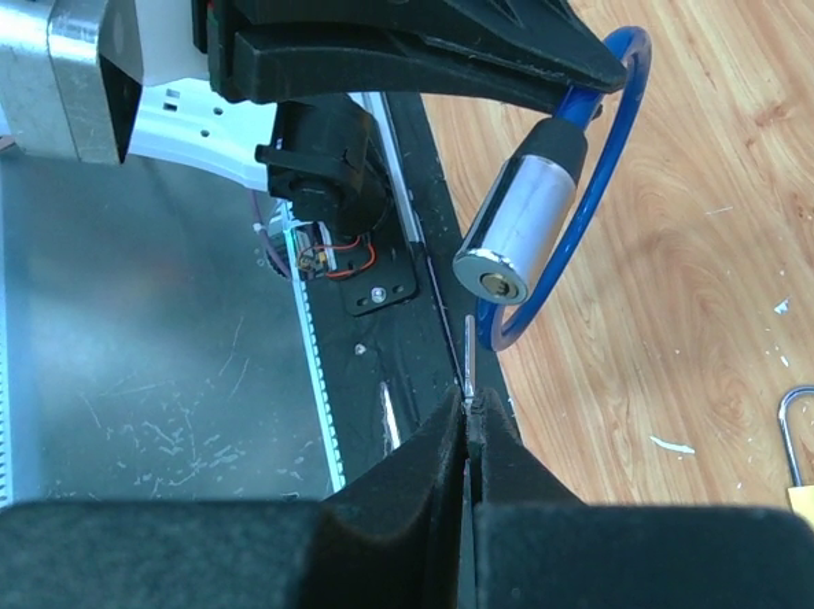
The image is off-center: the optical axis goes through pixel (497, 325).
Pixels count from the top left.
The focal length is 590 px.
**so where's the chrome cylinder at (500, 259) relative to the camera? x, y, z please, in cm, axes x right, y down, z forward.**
0.1, -1.8, 16.0

